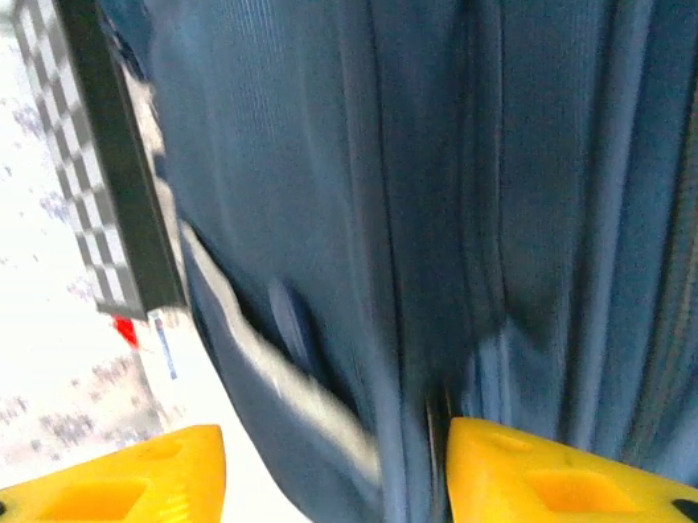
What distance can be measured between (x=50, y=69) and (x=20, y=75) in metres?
0.196

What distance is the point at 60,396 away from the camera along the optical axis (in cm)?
66.0

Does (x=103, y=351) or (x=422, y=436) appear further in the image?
(x=103, y=351)

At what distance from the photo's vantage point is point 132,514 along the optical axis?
6.2 centimetres

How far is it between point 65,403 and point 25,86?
41.9 centimetres

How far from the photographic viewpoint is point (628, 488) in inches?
2.67

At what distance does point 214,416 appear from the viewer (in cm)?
54.1

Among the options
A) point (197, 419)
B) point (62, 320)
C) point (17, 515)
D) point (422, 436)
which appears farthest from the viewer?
point (62, 320)

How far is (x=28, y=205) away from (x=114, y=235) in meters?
0.244

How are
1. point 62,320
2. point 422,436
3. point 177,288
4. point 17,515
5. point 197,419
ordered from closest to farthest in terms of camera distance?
point 17,515, point 422,436, point 177,288, point 197,419, point 62,320

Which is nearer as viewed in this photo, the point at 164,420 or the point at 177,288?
the point at 177,288

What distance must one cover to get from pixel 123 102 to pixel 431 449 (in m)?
0.475

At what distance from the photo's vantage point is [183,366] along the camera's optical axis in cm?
56.6

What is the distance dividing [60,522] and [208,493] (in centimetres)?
2.7

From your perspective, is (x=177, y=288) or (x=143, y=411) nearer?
(x=177, y=288)

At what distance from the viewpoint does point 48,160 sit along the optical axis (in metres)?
0.665

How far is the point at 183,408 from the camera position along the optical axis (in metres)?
0.608

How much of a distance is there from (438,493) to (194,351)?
462 mm

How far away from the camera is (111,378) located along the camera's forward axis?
0.703 metres

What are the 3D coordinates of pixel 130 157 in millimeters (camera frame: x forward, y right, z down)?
(480, -208, -99)

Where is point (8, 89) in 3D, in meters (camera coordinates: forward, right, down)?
(0.636, -0.436, -0.221)

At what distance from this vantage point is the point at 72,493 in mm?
69

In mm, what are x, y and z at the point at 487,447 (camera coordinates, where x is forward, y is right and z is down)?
(80, 21, 28)
